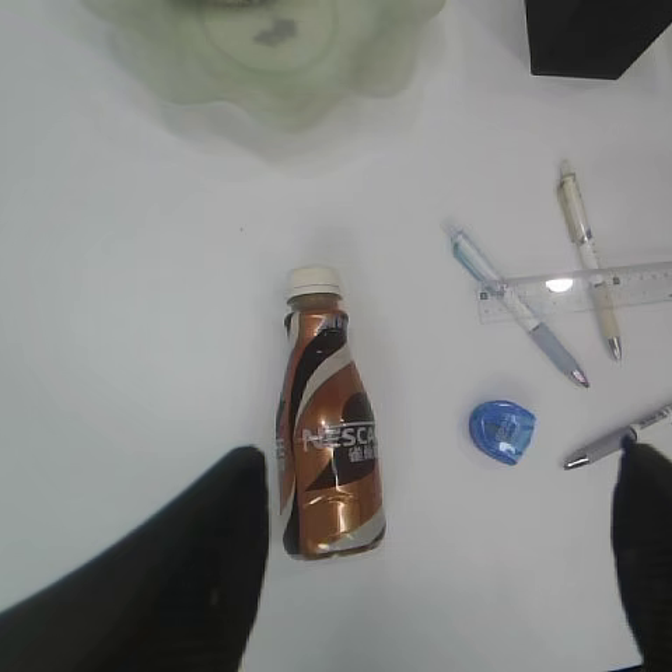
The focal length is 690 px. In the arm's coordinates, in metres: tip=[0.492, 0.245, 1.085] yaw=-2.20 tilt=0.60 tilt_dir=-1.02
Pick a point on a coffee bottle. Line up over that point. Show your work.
Coffee bottle: at (326, 422)
Going straight down, the gripper lands at: (310, 456)
Offset right in the picture ≈ 0.008 m
Offset up in the picture ≈ 0.018 m
Picture right, in the arm's axes = (cos(yaw), sin(yaw)) = (cos(-2.20), sin(-2.20)) = (-0.589, -0.808)
Picture up, in the arm's axes = (-sin(yaw), cos(yaw)) = (0.808, -0.589)
Move = offset right × picture right + offset up × picture up = 0.008 × (-0.589, -0.808) + 0.018 × (0.808, -0.589) = (0.010, -0.017) m
New position = tip + move = (0.492, 0.245) + (0.010, -0.017) = (0.502, 0.228) m
Distance to move = √(0.010² + (-0.017)²) = 0.01972 m
Already lined up (within 0.02 m)? 0.01972 < 0.02, so yes
